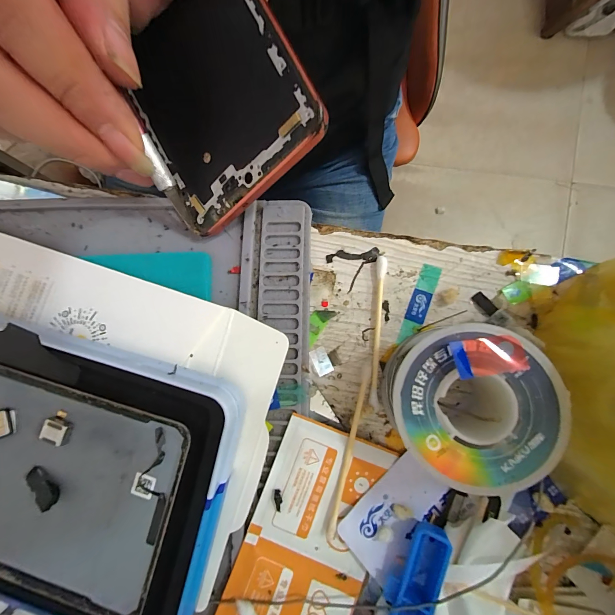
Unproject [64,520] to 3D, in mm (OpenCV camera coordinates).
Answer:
(-92, 81, 109)

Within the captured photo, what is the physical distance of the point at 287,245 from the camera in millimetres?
136

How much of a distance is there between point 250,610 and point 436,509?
0.084 m

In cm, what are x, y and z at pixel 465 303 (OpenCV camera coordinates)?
(7.1, -0.2, 12.9)

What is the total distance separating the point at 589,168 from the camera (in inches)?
34.18

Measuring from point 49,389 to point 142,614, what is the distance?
8.9cm

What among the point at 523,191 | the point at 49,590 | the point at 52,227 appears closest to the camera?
the point at 49,590

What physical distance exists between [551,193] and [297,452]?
1.137m

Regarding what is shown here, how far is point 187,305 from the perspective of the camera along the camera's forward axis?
12.3cm

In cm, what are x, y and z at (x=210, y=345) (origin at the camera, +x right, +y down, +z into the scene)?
(-4.1, 1.6, 12.2)

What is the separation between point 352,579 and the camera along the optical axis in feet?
0.384

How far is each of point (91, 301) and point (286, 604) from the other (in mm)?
150

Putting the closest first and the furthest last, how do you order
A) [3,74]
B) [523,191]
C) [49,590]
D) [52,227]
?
[3,74] < [49,590] < [52,227] < [523,191]

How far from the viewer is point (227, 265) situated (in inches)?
5.33

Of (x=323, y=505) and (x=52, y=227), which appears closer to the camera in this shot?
(x=323, y=505)

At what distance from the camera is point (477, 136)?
898 millimetres

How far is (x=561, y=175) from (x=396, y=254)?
1105mm

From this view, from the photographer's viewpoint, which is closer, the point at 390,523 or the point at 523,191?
the point at 390,523

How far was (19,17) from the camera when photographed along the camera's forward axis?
7.9 centimetres

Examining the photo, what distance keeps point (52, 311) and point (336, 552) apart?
0.160 meters

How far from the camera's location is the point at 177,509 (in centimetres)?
10.6

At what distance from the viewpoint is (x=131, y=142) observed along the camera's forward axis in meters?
0.106
